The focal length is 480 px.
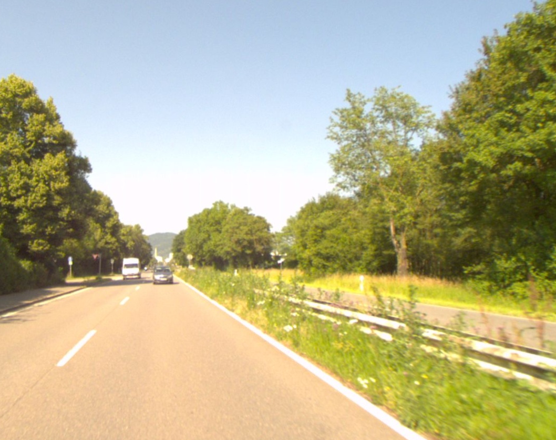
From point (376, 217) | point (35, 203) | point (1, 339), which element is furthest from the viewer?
point (376, 217)

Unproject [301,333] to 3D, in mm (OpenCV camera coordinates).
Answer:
(307, 2011, 8673)

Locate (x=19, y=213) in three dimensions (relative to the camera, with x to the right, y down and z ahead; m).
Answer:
(-18.48, -0.63, 30.85)

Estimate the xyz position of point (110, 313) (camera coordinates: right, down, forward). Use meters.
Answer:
(-5.82, 3.17, 15.37)

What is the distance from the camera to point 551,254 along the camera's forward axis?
2199 cm

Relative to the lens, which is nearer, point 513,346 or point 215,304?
point 513,346

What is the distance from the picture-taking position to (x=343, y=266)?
45.4m

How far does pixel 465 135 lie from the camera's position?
900 inches

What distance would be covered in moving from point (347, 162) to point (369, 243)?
22.9 meters

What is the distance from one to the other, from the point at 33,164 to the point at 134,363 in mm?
28913

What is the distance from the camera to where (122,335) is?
10.6 meters

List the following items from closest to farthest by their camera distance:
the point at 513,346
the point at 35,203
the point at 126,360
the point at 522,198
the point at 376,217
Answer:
the point at 126,360 → the point at 513,346 → the point at 522,198 → the point at 35,203 → the point at 376,217

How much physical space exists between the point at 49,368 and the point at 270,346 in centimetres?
421

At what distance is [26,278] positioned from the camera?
26.0m

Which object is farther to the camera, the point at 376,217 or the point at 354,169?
the point at 376,217

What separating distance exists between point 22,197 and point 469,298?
26834mm

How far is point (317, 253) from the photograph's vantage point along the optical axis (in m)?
45.7

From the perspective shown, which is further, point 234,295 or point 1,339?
point 234,295

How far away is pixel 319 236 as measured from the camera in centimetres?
4653

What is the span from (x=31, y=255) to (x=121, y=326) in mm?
24640

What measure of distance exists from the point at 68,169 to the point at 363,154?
2109 cm

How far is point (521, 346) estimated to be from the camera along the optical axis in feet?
36.0

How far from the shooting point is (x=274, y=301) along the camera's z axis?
13185 millimetres
